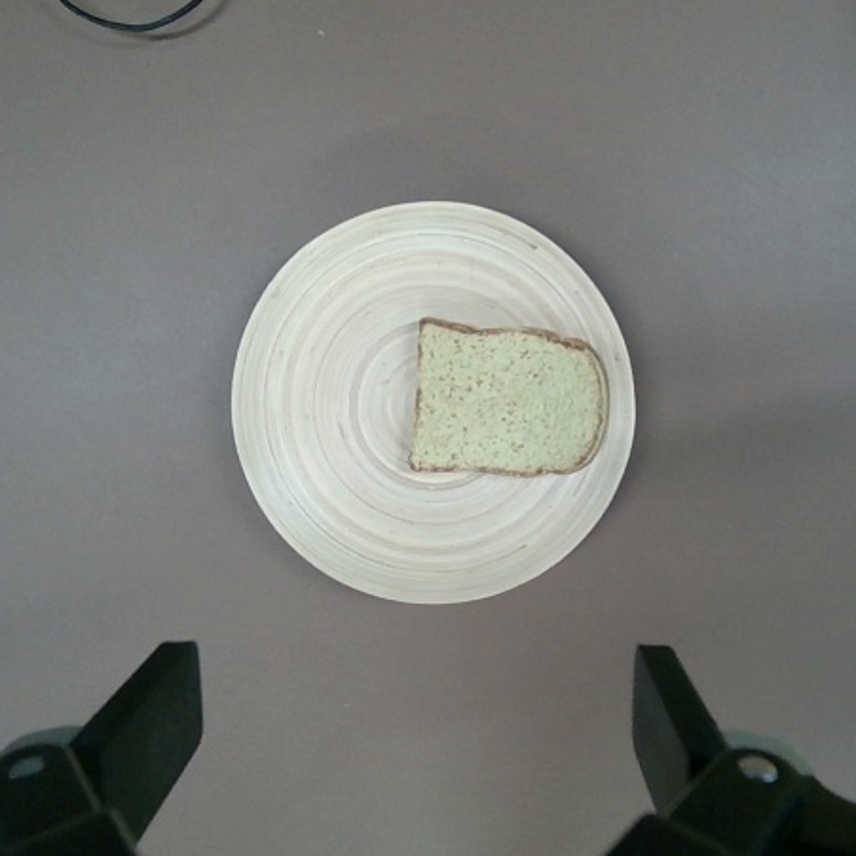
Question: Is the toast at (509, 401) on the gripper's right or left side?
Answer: right

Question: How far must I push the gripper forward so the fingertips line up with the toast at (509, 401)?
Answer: About 392 mm along the axis.

